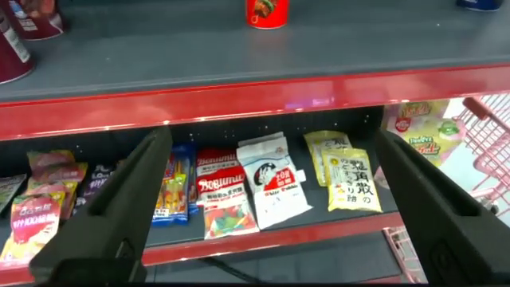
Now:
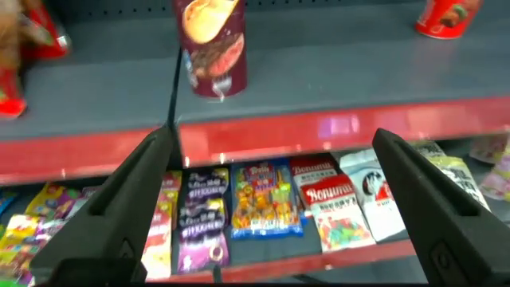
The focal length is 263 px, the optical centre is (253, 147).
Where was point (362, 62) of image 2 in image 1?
[161, 51]
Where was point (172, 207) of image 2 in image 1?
[66, 197]
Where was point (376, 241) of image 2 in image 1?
[260, 230]
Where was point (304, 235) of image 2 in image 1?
[189, 223]
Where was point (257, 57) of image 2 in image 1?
[68, 47]
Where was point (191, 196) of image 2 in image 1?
[91, 186]
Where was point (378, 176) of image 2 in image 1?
[273, 167]
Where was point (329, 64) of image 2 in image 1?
[127, 53]
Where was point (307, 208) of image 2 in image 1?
[199, 197]
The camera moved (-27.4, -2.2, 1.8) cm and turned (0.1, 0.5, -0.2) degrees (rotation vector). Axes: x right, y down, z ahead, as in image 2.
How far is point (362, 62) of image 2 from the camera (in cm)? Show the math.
Match in image 1: (161, 51)
Lens distortion: small
With the camera's turn undone = (161, 51) rotated by (-0.1, -0.5, 0.2) degrees = (159, 51)
Shift in x = 159 - 362 = -203 px
Pixels from centre = 159 - 253 = -94 px
Depth = (focal length * move right - pixels from centre * move ahead) / shift = (263 * (-27.4) - (-94) * 1.8) / (-203) = (-7206.2 - (-169.2)) / (-203) = -7037 / (-203) = 34.7 cm
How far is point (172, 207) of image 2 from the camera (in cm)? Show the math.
Match in image 1: (66, 197)
Lens distortion: small
With the camera's turn undone = (66, 197) rotated by (-0.1, -0.5, 0.2) degrees = (62, 197)
Shift in x = 62 - 172 = -110 px
Pixels from centre = 62 - 253 = -191 px
Depth = (focal length * move right - pixels from centre * move ahead) / shift = (263 * (-27.4) - (-191) * 1.8) / (-110) = (-7206.2 - (-343.8)) / (-110) = -6862.4 / (-110) = 62.4 cm
